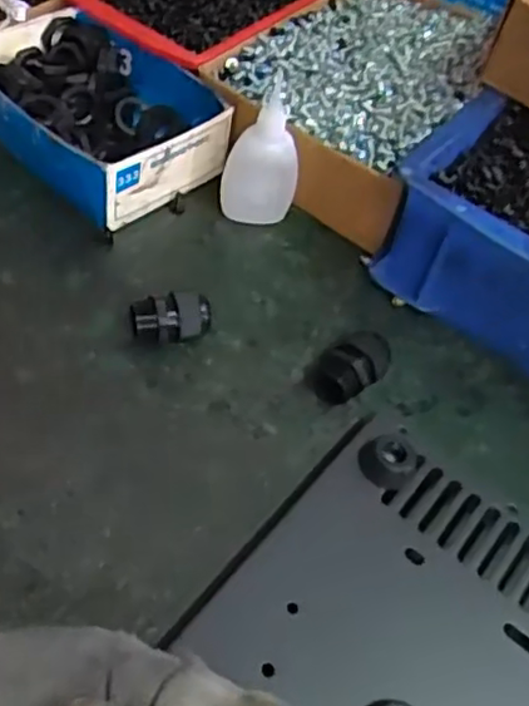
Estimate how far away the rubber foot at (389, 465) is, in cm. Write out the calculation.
Opposite edges: (368, 441), (409, 481)
Real span ≈ 2.7 cm
Apparent span = √((409 - 368)² + (481 - 441)²) = 57 px
Focal length ≈ 770 px
Depth = focal length · real span / apparent span = 770 · 2.7 / 57 = 36.5 cm
